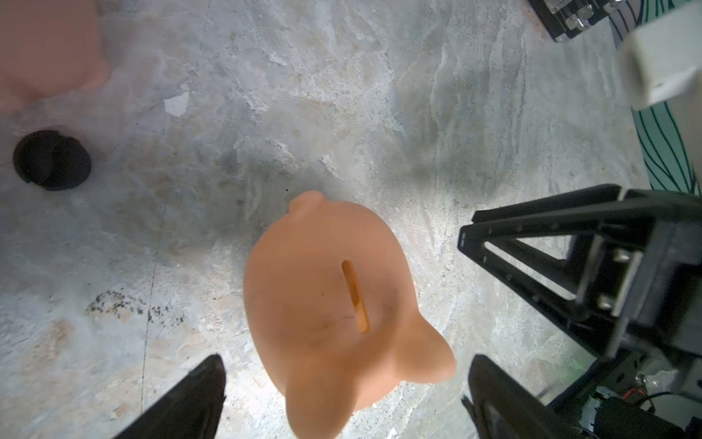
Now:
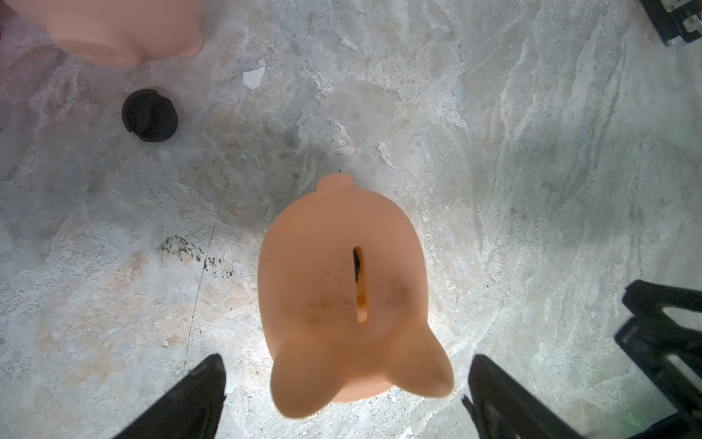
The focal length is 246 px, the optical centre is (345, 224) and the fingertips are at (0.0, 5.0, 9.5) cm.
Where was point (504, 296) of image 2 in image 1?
[459, 282]
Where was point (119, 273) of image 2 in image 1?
[38, 349]
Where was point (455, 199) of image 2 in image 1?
[403, 200]
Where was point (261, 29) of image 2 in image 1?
[178, 51]
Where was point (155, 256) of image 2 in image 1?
[85, 319]
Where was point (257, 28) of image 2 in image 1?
[173, 51]
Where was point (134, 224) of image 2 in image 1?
[50, 288]
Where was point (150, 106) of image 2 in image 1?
[52, 149]
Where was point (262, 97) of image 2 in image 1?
[190, 124]
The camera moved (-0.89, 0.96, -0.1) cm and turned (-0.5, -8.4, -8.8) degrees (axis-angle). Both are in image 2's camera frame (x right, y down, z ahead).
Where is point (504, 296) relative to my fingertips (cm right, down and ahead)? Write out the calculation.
Match in image 1: (459, 282)
Lens distortion: small
With the camera's turn undone = (459, 282) rotated by (0.5, 8.4, 8.8) degrees = (495, 305)
Disparity in x = 495 − 504 = -9 px, too small to triangulate
Depth by eye ≈ 24.1 cm
Right of the camera ≈ 15.6 cm
Down from the camera ≈ 6.6 cm
From the fingertips = (right, down, depth) − fingertips = (15.6, 6.6, 24.1) − (0.0, 5.0, 9.5) = (15.6, 1.6, 14.6) cm
Between the fingers? no
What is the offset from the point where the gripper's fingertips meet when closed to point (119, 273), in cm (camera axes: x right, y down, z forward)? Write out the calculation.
Match in image 1: (38, 349)
Lens distortion: small, but non-square pixels can throw off triangulation
Depth by eye ≈ 18.8 cm
Right of the camera ≈ -17.4 cm
Down from the camera ≈ 3.5 cm
From the fingertips = (right, down, depth) − fingertips = (-17.4, 3.5, 18.8) − (0.0, 5.0, 9.5) = (-17.4, -1.5, 9.3) cm
Between the fingers? no
